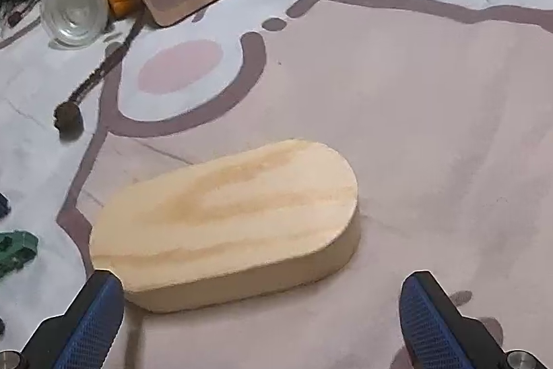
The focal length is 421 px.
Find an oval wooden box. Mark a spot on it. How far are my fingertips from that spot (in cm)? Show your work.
Where the fingertips would meet: at (268, 286), depth ≈ 12.9 cm
Oval wooden box: at (228, 222), depth ≈ 12.9 cm
Forward = object depth - fingertip depth = 12.9 - 12.9 = 0.0 cm
Right of the fingertips ≈ -1.3 cm
Down from the fingertips ≈ -2.1 cm
Distance = √(forward² + right² + down²) = √(0.0² + (-1.3)² + (-2.1)²) = 2.5 cm
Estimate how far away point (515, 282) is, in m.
0.11
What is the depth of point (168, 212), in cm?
13.7
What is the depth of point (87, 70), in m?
0.24
